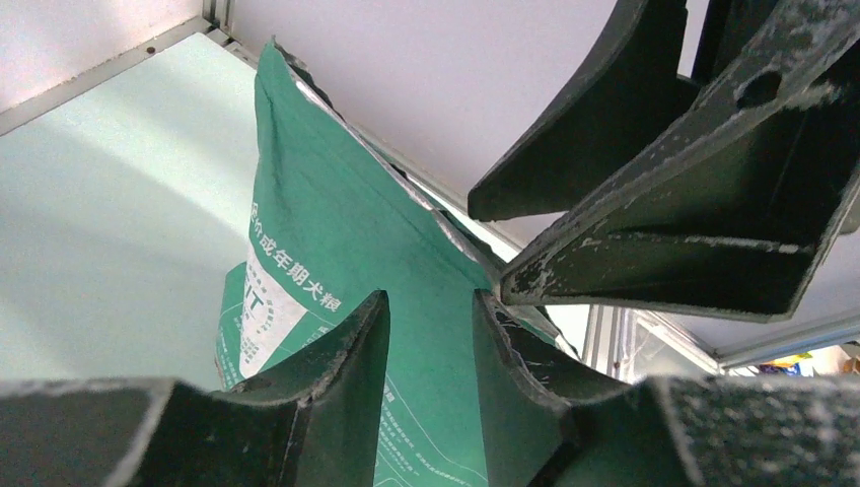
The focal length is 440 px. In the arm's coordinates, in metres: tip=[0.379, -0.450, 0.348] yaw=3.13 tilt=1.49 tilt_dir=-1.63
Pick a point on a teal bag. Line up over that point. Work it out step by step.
Teal bag: at (350, 235)
Where the gripper would land: (413, 308)
Error right in the picture: about -0.025 m
Error up in the picture: about 0.026 m
Picture right, in the arm's axes = (cos(yaw), sin(yaw)) = (cos(3.13), sin(3.13)) = (-1.000, 0.012)
Picture up, in the arm's axes = (-sin(yaw), cos(yaw)) = (-0.012, -1.000)
Move = error right * picture right + error up * picture up = -0.025 * (-1.000, 0.012) + 0.026 * (-0.012, -1.000) = (0.025, -0.026) m
Target = tip + move = (0.379, -0.450) + (0.025, -0.026) = (0.404, -0.476) m
Length of the move = sqrt(0.025^2 + (-0.026)^2) = 0.036 m
Already lined up (within 0.02 m)? 0.036 >= 0.02, so no
